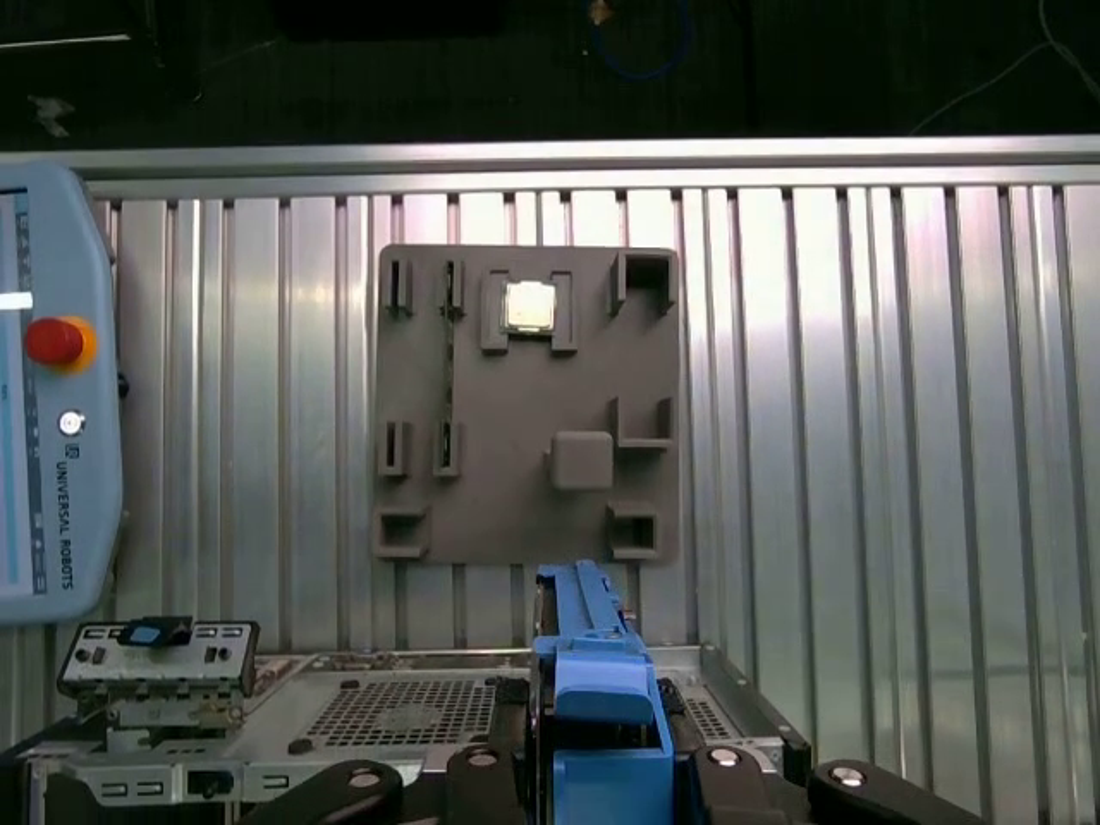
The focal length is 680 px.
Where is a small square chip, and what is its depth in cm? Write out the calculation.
Pixel: (528, 305)
Endpoints: (529, 282), (529, 334)
Size in pixels = 334 − 282 = 52 px
Physical size ≈ 3.4 cm
Depth = focal length × physical size / size in pixels = 680 × 3.4 / 52 = 44.5 cm
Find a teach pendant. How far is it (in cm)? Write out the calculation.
Pixel: (52, 396)
Endpoints: (61, 167), (61, 621)
Size in pixels = 621 − 167 = 454 px
Physical size ≈ 28.8 cm
Depth = focal length × physical size / size in pixels = 680 × 28.8 / 454 = 43.1 cm
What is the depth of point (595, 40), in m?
1.330
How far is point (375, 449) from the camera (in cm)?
45.3
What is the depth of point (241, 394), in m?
0.467
